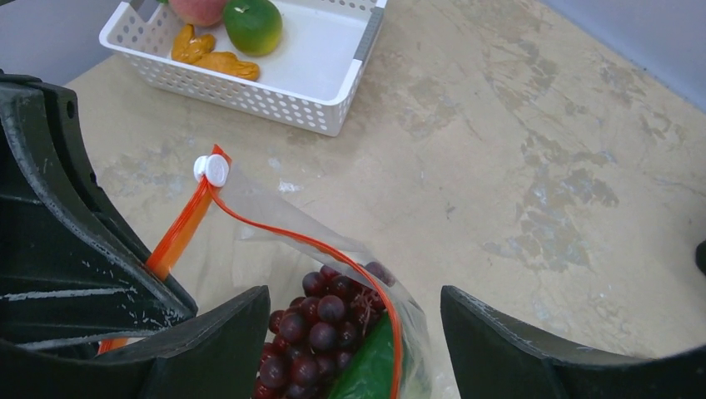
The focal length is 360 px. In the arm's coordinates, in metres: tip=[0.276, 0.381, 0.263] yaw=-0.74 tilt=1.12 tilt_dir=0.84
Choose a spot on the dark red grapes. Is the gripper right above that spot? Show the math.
Dark red grapes: at (321, 328)
Going straight down, the gripper lands at: (358, 320)
Error right in the image ≈ -0.026 m
Error up in the image ≈ -0.007 m
Image right, in the arm's axes = (cos(yaw), sin(yaw)) = (cos(-0.74), sin(-0.74)) = (0.738, -0.674)
Image up, in the arm's axes = (-sin(yaw), cos(yaw)) = (0.674, 0.738)
Move = error right * image right + error up * image up = -0.026 * (0.738, -0.674) + (-0.007) * (0.674, 0.738) = (-0.024, 0.012) m
New position = tip + move = (0.276, 0.381) + (-0.024, 0.012) = (0.252, 0.393) m
Distance to move = sqrt((-0.024)^2 + 0.012^2) = 0.027 m
Lined up (within 0.02 m)? 0.027 >= 0.02, so no
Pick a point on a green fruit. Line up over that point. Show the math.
Green fruit: at (254, 25)
Going straight down, the gripper lands at: (358, 320)
Error right in the image ≈ -0.128 m
Error up in the image ≈ 0.353 m
Image right, in the arm's axes = (cos(yaw), sin(yaw)) = (cos(-0.74), sin(-0.74)) = (0.738, -0.674)
Image up, in the arm's axes = (-sin(yaw), cos(yaw)) = (0.674, 0.738)
Move = error right * image right + error up * image up = -0.128 * (0.738, -0.674) + 0.353 * (0.674, 0.738) = (0.143, 0.347) m
New position = tip + move = (0.276, 0.381) + (0.143, 0.347) = (0.419, 0.728) m
Distance to move = sqrt(0.143^2 + 0.347^2) = 0.375 m
Lined up already (within 0.02 m)? 0.375 >= 0.02, so no
